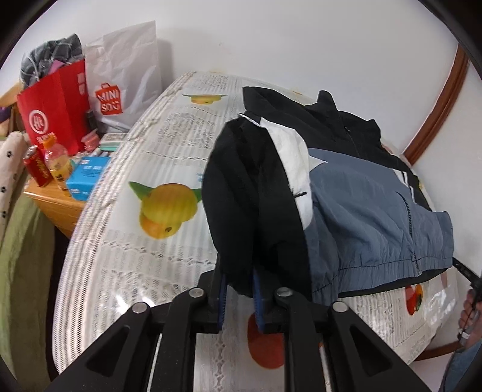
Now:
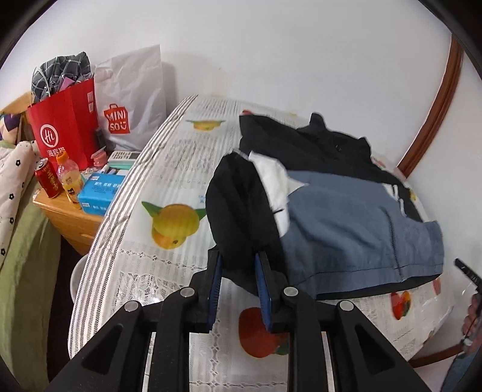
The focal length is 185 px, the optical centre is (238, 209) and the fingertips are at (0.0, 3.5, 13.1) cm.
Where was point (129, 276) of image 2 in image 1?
[112, 274]
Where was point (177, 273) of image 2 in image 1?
[171, 269]
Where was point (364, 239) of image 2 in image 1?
[387, 228]
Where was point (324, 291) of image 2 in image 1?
[348, 289]
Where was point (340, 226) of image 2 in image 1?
[363, 212]
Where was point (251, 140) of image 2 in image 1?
[257, 113]
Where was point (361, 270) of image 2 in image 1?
[384, 264]
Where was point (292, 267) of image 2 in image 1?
[316, 263]
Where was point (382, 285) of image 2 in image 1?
[401, 280]
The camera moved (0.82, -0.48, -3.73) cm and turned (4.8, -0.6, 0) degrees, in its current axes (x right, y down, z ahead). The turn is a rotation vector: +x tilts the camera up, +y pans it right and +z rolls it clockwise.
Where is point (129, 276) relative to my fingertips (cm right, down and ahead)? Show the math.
Same point in image 1: (112, 274)
Lens distortion: too large to triangulate
Depth ≈ 15.0 cm
Right of the camera ≈ -10.8 cm
Down from the camera ≈ 6.6 cm
From the fingertips = (right, down, depth) - fingertips = (-10.8, 6.6, 15.0) - (0.0, 3.5, 13.1) = (-10.8, 3.1, 1.9) cm
Between the fingers? no
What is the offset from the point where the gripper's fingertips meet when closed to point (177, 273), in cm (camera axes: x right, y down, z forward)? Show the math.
Same point in image 1: (171, 269)
Lens distortion: too large to triangulate
Depth ≈ 16.6 cm
Right of the camera ≈ -6.0 cm
Down from the camera ≈ 6.3 cm
From the fingertips = (right, down, depth) - fingertips = (-6.0, 6.3, 16.6) - (0.0, 3.5, 13.1) = (-6.0, 2.8, 3.5) cm
Between the fingers? no
